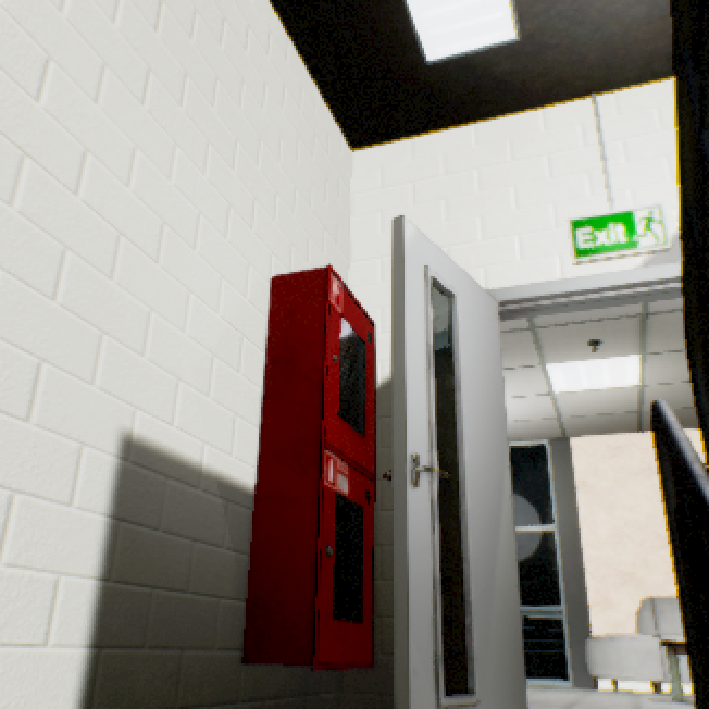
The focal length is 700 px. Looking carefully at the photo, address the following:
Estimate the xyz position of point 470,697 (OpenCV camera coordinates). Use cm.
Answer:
(42, 126, 260)

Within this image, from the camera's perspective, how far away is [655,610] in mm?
8977

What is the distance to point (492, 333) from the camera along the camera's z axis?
359 centimetres

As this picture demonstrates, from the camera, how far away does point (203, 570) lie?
234cm

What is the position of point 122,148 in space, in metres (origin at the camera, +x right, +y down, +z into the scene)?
(-0.74, -0.65, 2.17)

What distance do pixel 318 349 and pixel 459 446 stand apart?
2.42 feet

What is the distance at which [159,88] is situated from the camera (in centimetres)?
242

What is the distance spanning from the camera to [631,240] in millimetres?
3654

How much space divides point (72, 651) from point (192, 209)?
151cm

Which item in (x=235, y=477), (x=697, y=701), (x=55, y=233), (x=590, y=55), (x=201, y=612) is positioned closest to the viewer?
(x=697, y=701)

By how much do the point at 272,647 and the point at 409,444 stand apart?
0.88m

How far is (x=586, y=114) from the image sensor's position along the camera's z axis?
407 cm

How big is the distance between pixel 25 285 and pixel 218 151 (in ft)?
4.20

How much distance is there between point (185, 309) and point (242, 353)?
1.38 feet

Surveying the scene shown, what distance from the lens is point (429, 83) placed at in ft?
13.1

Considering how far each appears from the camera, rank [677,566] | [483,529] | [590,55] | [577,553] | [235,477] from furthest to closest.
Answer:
1. [577,553]
2. [590,55]
3. [483,529]
4. [235,477]
5. [677,566]

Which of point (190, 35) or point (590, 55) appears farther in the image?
point (590, 55)

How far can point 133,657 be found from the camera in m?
1.96

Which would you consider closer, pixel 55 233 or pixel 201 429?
pixel 55 233

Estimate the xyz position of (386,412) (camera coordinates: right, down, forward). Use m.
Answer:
(0.16, 0.31, 3.79)

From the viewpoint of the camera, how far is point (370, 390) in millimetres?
3401

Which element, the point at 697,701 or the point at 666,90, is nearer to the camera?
the point at 697,701

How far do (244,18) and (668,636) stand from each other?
8.34 metres
